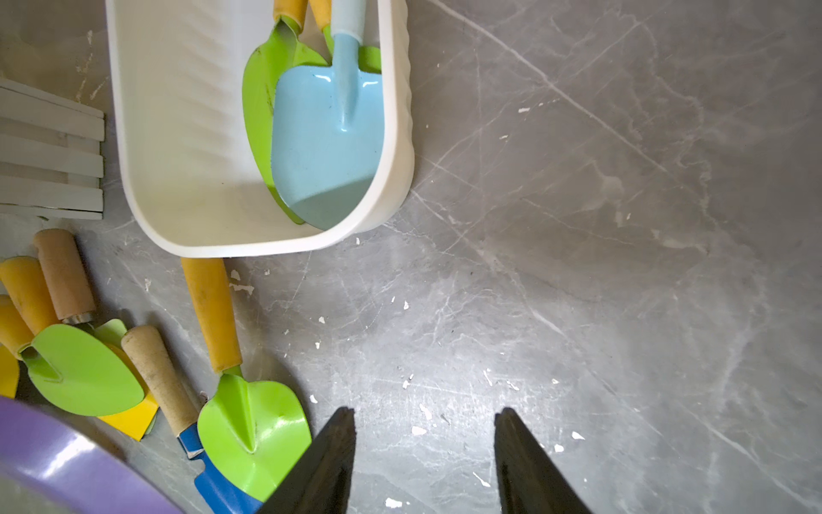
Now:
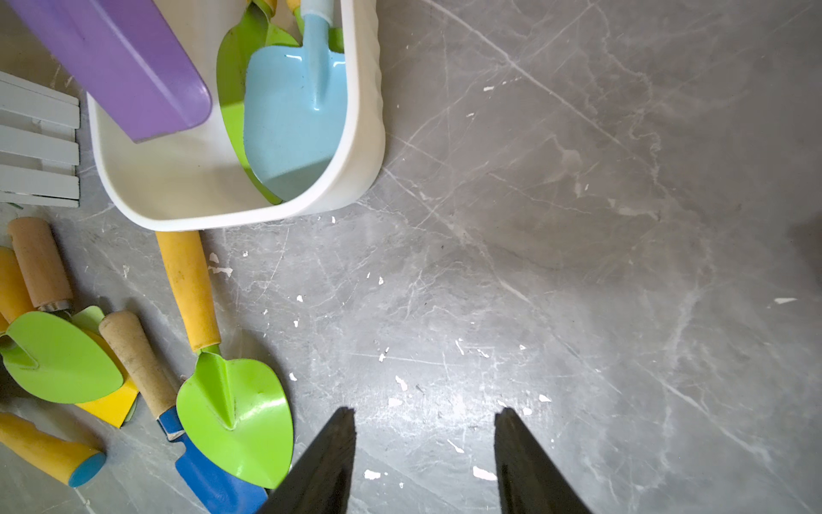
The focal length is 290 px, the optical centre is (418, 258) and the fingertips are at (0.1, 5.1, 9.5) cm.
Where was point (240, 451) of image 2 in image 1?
[260, 474]
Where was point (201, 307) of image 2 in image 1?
[223, 328]
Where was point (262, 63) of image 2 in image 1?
[291, 83]
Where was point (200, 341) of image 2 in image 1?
[222, 363]
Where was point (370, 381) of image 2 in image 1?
[394, 408]
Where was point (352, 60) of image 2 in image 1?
[390, 85]
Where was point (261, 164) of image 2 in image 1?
[287, 187]
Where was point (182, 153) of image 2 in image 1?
[205, 169]
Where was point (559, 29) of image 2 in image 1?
[602, 48]
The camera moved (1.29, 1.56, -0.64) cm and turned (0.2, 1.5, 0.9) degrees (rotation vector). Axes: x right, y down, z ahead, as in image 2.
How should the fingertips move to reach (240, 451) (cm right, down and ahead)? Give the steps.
In image 1: (260, 474)
Lens distortion: small
Without the rotation = (260, 474) rotated by (-0.2, -1.5, -0.9) degrees = (253, 481)
Disparity in y = 481 - 451 = 30 px
Pixels from centre = 481 - 258 = 223 px
Depth = (focal length × move down - pixels from centre × move ahead) / disparity = (290 × 1.56 - 223 × (-0.64)) / 30 = (452.4 - (-142.72)) / 30 = 595.12 / 30 = 19.8 cm
Right of the camera ≈ -12.2 cm
Down from the camera ≈ 12.3 cm
From the fingertips = (right, down, depth) - fingertips = (-12.2, 12.3, 19.8) - (0.1, 5.1, 9.5) = (-12.3, 7.2, 10.3) cm
Between the fingers? no
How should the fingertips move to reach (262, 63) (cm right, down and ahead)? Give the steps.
In image 1: (291, 83)
Lens distortion: small
Without the rotation = (291, 83) rotated by (-0.2, -1.5, -0.9) degrees = (279, 84)
Disparity in y = 84 - 63 = 21 px
Pixels from centre = 84 - 258 = -174 px
Depth = (focal length × move down - pixels from centre × move ahead) / disparity = (290 × 1.56 - (-174) × (-0.64)) / 21 = (452.4 - 111.36) / 21 = 341.04 / 21 = 16.2 cm
Right of the camera ≈ -8.8 cm
Down from the camera ≈ -10.2 cm
From the fingertips = (right, down, depth) - fingertips = (-8.8, -10.2, 16.2) - (0.1, 5.1, 9.5) = (-8.9, -15.3, 6.7) cm
Between the fingers? no
